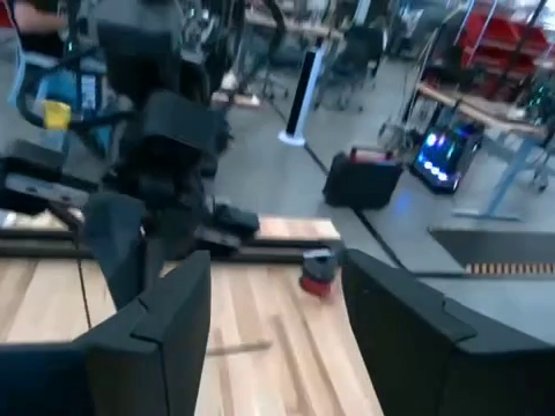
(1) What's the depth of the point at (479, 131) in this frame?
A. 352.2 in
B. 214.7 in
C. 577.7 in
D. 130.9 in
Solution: D.
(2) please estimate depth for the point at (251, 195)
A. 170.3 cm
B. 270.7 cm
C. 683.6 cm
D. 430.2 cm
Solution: B.
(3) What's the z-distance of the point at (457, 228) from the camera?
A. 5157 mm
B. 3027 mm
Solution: B.
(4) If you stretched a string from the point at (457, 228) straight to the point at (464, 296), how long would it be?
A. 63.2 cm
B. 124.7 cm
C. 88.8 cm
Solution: C.
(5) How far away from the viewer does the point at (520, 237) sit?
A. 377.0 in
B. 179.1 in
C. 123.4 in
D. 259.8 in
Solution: C.
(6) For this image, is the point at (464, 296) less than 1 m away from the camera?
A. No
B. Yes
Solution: A.
